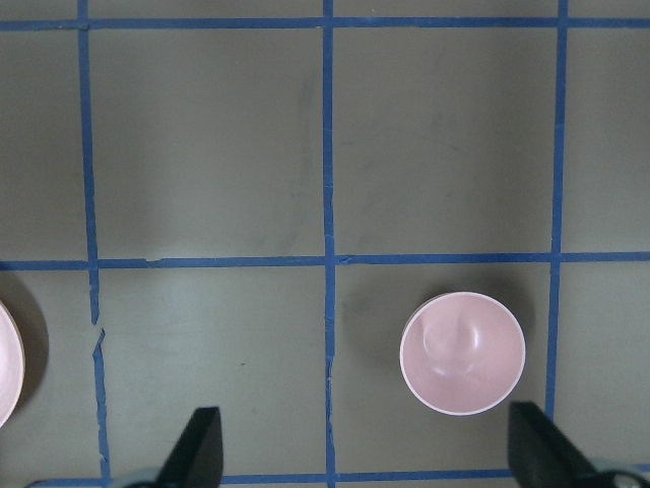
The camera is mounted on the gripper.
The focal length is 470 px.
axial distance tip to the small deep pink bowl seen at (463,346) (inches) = 13.0
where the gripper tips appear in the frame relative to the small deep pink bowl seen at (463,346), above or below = below
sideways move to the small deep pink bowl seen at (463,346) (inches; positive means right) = 5.1
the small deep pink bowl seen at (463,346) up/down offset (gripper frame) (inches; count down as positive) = 3.2
